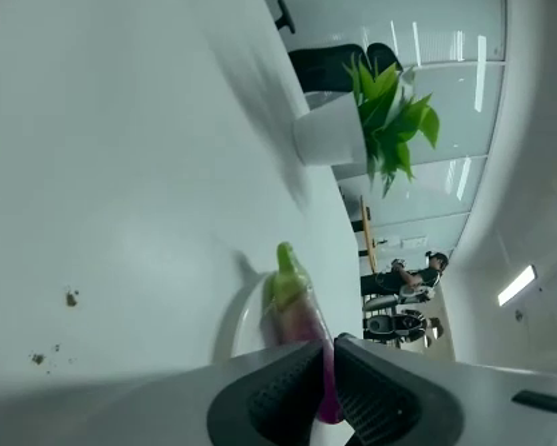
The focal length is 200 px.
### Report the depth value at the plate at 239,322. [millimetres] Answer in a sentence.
In this image, the depth of the plate at 239,322 is roughly 133 millimetres.

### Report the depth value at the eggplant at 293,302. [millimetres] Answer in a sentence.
In this image, the depth of the eggplant at 293,302 is roughly 140 millimetres.

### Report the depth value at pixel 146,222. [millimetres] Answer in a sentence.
In this image, the depth of pixel 146,222 is roughly 94 millimetres.

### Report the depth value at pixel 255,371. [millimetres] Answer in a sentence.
In this image, the depth of pixel 255,371 is roughly 68 millimetres.

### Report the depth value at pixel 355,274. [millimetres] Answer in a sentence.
In this image, the depth of pixel 355,274 is roughly 615 millimetres.

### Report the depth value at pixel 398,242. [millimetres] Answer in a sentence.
In this image, the depth of pixel 398,242 is roughly 3004 millimetres.

